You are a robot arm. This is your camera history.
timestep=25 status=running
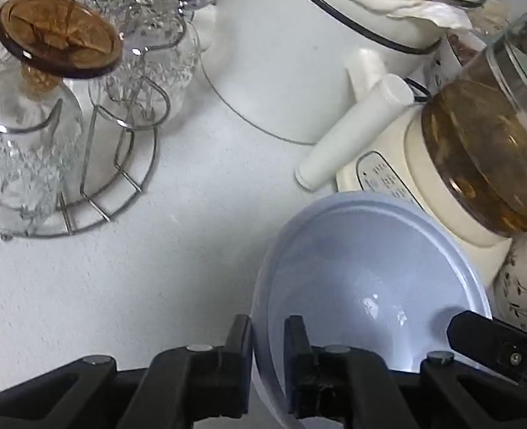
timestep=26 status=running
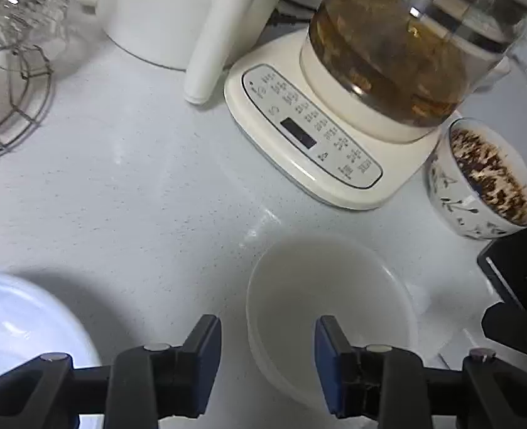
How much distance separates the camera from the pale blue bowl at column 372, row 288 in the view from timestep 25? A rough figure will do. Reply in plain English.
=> Around 21 centimeters.
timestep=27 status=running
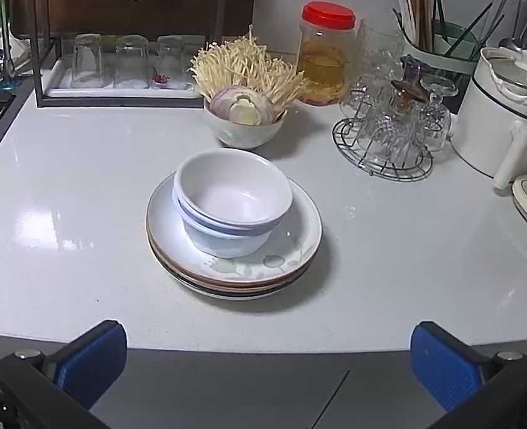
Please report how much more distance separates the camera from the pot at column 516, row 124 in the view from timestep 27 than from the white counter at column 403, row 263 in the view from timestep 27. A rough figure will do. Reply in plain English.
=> Estimated 9 centimeters.
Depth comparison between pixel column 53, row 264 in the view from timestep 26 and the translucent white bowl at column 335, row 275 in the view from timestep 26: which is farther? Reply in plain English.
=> The farther one is the translucent white bowl at column 335, row 275 in the view from timestep 26.
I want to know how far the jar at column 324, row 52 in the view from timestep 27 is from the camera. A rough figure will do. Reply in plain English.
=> Approximately 77 centimeters.
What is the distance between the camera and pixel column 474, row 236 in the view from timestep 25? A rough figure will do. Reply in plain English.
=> I'd estimate 38 centimeters.
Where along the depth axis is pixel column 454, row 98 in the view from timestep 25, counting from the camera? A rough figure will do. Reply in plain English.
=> Estimated at 36 centimeters.
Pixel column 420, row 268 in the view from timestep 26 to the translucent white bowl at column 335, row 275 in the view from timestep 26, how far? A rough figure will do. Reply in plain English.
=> 11 centimeters
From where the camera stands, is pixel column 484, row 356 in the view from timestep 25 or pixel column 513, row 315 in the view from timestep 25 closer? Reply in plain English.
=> Going with pixel column 484, row 356 in the view from timestep 25.
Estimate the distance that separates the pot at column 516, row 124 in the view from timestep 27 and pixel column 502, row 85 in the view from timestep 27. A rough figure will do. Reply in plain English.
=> I get 6 centimeters.
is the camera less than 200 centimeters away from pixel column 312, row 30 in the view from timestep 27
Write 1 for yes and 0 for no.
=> 1
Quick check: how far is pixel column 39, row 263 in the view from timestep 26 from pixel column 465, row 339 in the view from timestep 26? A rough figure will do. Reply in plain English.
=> Somewhere around 33 centimeters.
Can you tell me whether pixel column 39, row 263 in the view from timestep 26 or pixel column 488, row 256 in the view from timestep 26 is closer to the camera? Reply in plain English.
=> Pixel column 39, row 263 in the view from timestep 26 is closer.
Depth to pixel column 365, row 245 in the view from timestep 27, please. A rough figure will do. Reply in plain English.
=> Estimated at 57 centimeters.
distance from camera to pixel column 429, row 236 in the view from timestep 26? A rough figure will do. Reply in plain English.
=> 41 centimeters.
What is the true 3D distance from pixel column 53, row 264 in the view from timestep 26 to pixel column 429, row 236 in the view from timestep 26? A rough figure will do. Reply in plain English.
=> I'd say 32 centimeters.
